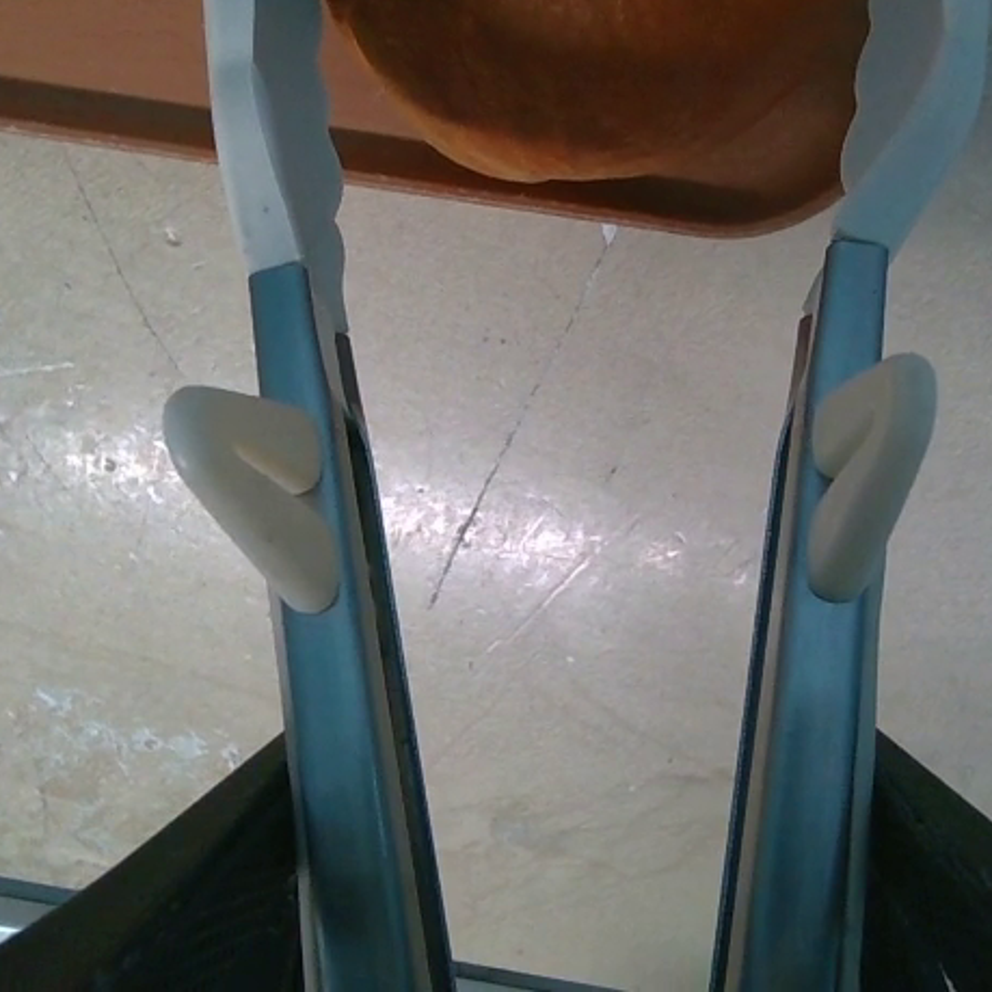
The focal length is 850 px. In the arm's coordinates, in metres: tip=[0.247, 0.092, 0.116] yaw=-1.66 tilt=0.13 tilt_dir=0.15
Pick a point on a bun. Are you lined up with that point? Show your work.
Bun: at (586, 63)
Going straight down, the gripper lands at: (592, 443)
Gap right in the image: about 0.000 m
Gap up in the image: about 0.076 m
Image right, in the arm's axes = (cos(yaw), sin(yaw)) = (cos(-1.66), sin(-1.66)) = (-0.089, -0.996)
Image up, in the arm's axes = (-sin(yaw), cos(yaw)) = (0.996, -0.089)
Move = gap right * image right + gap up * image up = 0.000 * (-0.089, -0.996) + 0.076 * (0.996, -0.089) = (0.076, -0.007) m
New position = tip + move = (0.247, 0.092) + (0.076, -0.007) = (0.323, 0.085) m
Distance to move = sqrt(0.076^2 + (-0.007)^2) = 0.076 m
Lined up (within 0.02 m)? 0.076 >= 0.02, so no
